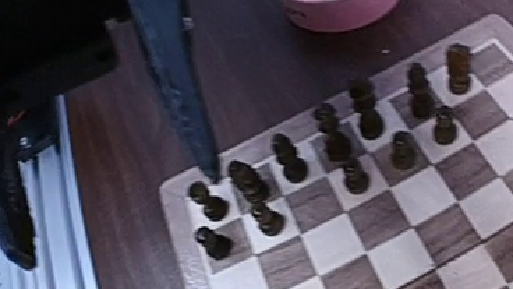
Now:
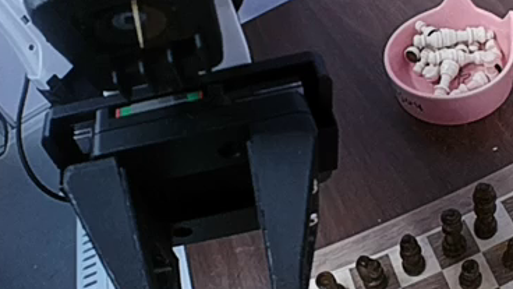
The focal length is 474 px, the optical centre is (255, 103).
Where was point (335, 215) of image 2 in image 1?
[220, 130]
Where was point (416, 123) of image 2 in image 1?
[302, 33]
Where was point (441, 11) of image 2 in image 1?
out of view
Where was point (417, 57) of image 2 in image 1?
out of view
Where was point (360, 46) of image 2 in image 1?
out of view
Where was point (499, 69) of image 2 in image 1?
out of view
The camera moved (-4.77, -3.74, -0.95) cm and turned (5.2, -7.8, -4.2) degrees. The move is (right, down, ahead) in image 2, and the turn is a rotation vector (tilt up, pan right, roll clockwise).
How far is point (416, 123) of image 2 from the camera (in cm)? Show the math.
Same point in image 1: (302, 33)
Lens distortion: too large to triangulate
Depth: about 42.1 cm
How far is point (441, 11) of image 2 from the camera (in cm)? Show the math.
Same point in image 1: out of view, so can't triangulate
Depth: about 44.9 cm
